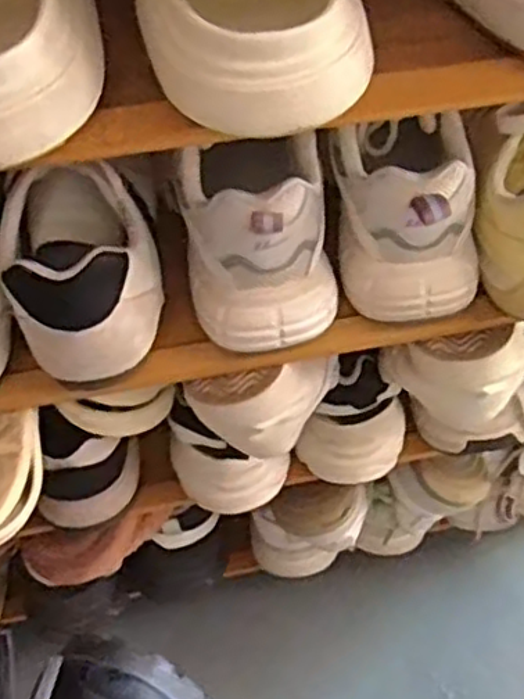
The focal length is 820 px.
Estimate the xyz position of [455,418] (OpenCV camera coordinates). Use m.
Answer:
(0.136, 0.048, 0.576)

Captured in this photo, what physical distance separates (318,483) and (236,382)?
200 millimetres

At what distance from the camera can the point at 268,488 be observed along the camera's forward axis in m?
0.65

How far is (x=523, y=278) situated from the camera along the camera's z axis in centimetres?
47.5

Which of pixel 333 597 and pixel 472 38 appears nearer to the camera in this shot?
pixel 472 38

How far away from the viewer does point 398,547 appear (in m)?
0.79

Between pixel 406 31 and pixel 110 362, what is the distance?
9.39 inches

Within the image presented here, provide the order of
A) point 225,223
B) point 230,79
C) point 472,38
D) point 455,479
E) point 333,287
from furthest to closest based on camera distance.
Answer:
point 455,479, point 333,287, point 225,223, point 472,38, point 230,79

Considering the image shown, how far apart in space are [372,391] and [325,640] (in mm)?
322

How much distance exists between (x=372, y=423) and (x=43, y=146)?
0.37 metres

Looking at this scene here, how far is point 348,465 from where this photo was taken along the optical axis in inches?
25.12

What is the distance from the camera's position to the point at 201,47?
1.039ft

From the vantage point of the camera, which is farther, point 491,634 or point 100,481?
point 491,634

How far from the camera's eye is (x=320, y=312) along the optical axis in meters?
0.49

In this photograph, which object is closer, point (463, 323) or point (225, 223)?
point (225, 223)

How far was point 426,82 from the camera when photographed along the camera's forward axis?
349 millimetres

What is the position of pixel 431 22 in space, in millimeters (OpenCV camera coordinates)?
(82, -157, 381)

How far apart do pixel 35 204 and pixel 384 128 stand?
0.22 meters

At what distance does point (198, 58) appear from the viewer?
0.32m

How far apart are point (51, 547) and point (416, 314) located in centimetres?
34.7

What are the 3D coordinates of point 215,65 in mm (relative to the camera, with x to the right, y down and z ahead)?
(-18, -111, 317)

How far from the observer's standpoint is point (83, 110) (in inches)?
12.97

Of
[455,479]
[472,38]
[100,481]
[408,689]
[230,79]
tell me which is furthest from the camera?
[408,689]
